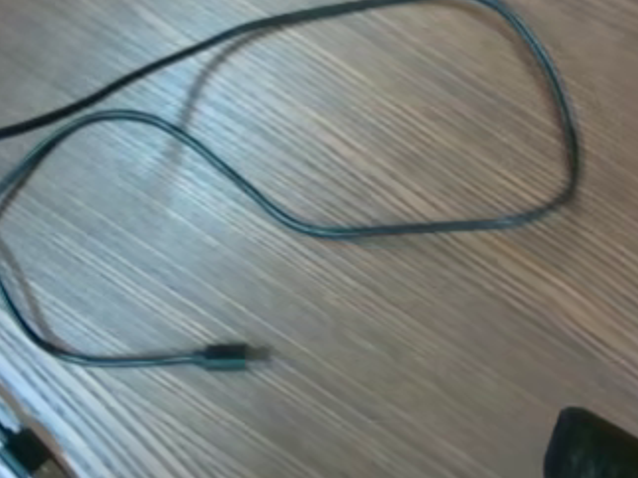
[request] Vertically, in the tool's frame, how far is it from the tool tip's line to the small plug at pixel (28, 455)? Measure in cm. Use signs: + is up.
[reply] -12.6
